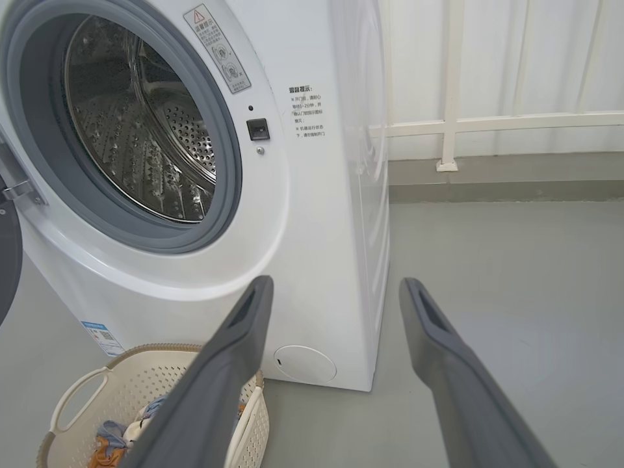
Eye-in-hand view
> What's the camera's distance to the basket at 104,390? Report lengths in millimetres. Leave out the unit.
504
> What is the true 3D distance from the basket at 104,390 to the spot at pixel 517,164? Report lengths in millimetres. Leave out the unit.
1217
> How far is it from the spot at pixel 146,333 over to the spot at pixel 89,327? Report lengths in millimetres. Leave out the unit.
153
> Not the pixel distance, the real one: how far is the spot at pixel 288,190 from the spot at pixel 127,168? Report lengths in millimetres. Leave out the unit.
335
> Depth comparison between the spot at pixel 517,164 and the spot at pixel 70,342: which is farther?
spot at pixel 517,164
